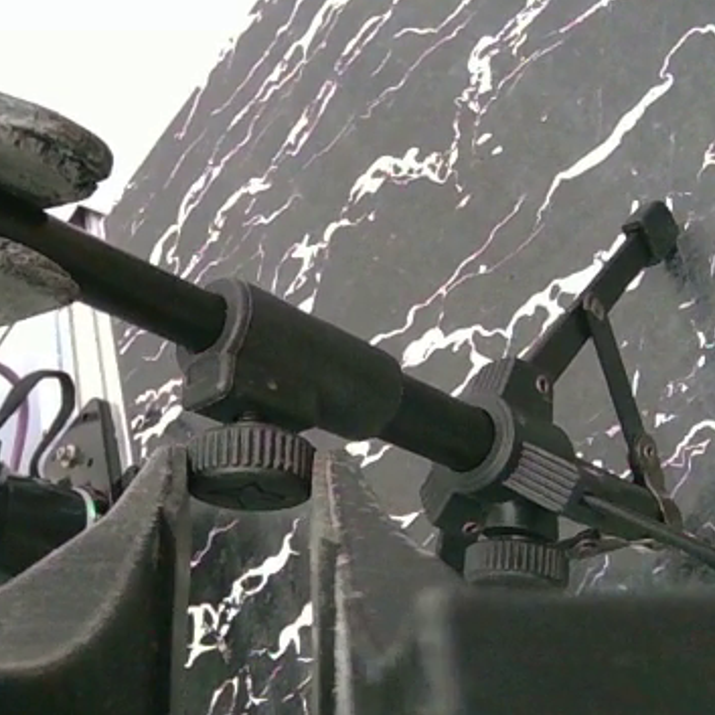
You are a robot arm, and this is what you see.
Set the gripper width for the knurled knob: how wide is it? Answer: Looks like 0.7 inches.
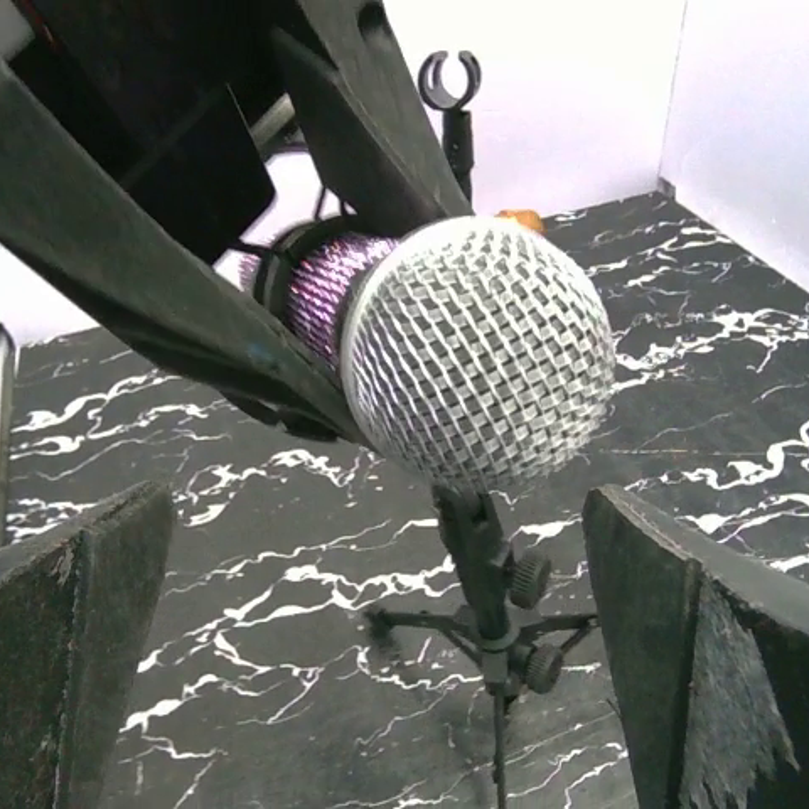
Set the gripper width for the silver-headed microphone: how wide is it? Answer: Looks like 1.9 inches.
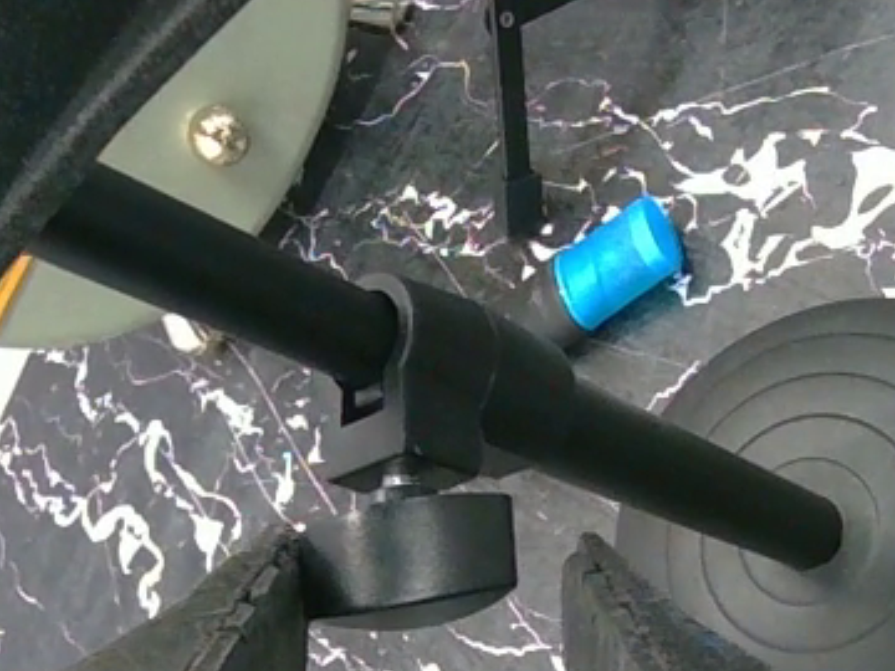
Set the gripper width for the small blue cylinder: how wide is it? Answer: Looks like 0.9 inches.
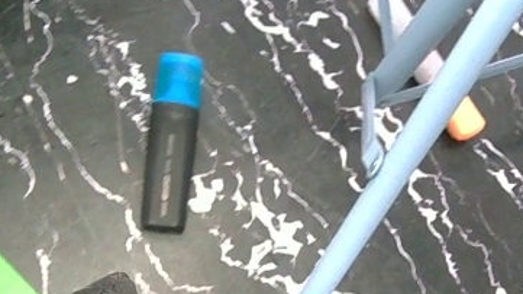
Set the gripper width for the blue-capped marker: how wide is it? Answer: Looks like 1.1 inches.
